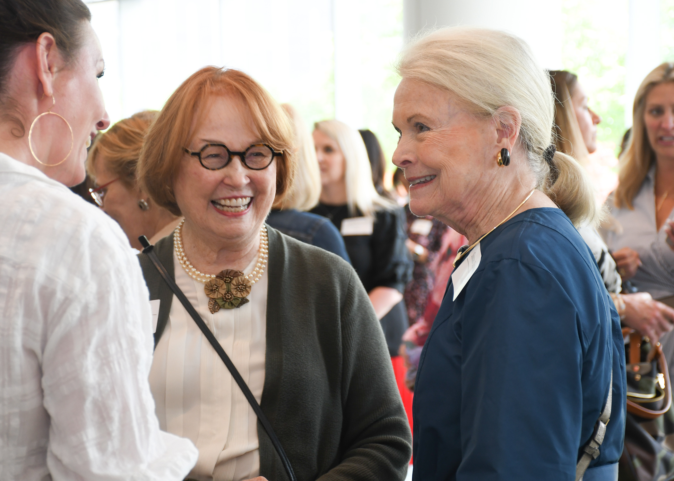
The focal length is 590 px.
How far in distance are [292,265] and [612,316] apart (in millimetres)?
843

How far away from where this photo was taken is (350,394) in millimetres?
1608

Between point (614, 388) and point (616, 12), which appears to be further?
point (616, 12)

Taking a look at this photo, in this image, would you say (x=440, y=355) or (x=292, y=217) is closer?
(x=440, y=355)

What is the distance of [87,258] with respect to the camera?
2.71ft

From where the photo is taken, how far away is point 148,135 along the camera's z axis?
5.66ft

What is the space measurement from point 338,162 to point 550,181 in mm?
2641

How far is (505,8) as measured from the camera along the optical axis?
15.2ft

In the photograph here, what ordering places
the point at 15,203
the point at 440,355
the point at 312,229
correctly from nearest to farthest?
the point at 15,203, the point at 440,355, the point at 312,229

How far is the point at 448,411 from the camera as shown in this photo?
4.03 feet

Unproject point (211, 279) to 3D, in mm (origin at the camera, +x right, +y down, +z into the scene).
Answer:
(-355, 110, 1661)

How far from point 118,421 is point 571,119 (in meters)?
2.12

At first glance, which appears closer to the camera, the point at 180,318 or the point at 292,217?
the point at 180,318

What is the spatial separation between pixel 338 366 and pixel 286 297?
0.24 m

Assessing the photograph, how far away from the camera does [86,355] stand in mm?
816

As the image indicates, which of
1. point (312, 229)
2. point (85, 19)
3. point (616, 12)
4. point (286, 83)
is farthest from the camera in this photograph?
point (286, 83)

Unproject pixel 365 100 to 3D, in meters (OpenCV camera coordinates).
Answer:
(0.36, -1.80, 7.55)

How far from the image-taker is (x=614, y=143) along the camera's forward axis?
6262mm

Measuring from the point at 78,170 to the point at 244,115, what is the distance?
654 mm

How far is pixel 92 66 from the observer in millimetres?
1064

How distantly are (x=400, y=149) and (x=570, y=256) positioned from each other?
0.47 m

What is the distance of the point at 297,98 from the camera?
7.64 meters

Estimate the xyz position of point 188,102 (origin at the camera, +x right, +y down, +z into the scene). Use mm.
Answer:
(-415, -386, 1637)
